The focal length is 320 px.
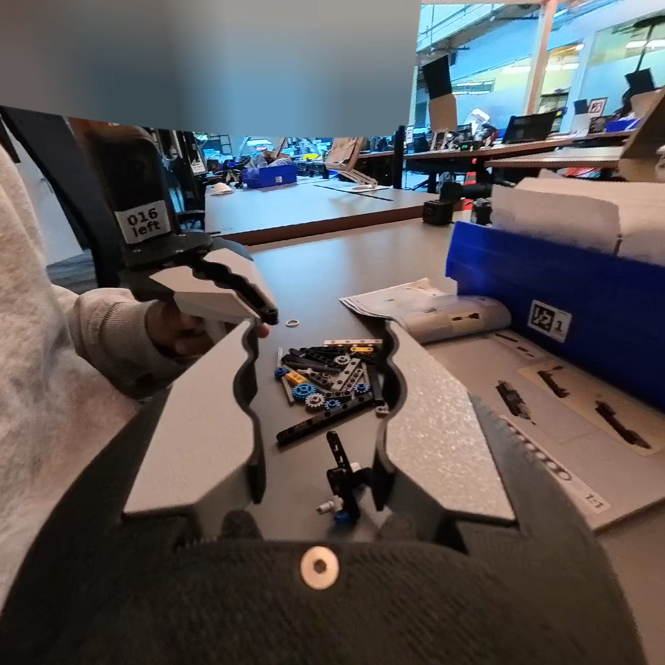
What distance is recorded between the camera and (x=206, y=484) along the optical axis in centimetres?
6.3

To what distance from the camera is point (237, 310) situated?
7.61 inches

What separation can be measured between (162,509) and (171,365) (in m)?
0.293

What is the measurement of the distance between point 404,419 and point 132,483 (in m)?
0.064

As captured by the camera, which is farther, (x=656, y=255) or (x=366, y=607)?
(x=656, y=255)

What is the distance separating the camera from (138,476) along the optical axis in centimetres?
6.5

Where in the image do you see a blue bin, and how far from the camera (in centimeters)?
(557, 281), 29.2 centimeters

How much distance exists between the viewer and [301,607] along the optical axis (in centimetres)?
4.3

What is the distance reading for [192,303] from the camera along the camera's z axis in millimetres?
201

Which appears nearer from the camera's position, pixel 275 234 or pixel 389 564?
pixel 389 564

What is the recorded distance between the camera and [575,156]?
6.307 feet

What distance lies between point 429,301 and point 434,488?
36.5 centimetres

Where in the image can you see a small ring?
(292,322)

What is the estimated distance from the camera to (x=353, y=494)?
0.652ft

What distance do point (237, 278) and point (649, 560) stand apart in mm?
277

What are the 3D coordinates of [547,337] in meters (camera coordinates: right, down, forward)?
(0.210, 0.006, 0.319)

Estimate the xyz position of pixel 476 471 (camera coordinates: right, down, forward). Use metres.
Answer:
(0.031, 0.030, 0.069)

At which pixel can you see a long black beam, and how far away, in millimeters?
(324, 418), 247 millimeters

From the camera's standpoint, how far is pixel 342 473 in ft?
0.635

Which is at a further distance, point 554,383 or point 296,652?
point 554,383
